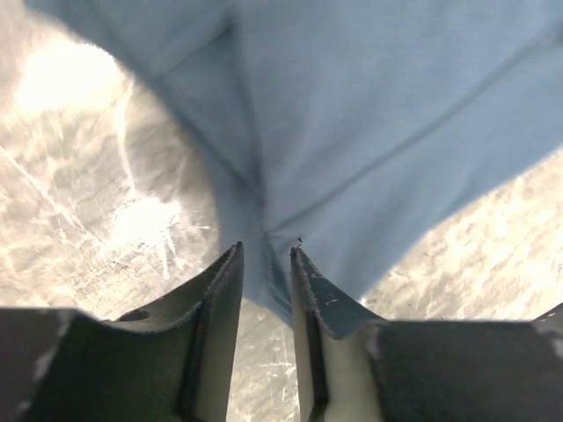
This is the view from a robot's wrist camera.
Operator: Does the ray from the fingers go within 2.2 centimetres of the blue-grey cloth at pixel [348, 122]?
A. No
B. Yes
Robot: A. No
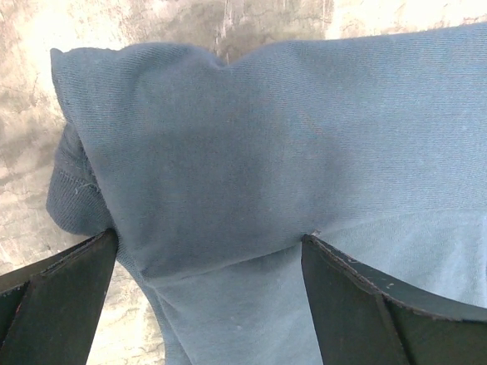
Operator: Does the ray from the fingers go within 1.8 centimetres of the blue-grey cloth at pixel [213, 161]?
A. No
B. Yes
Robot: A. No
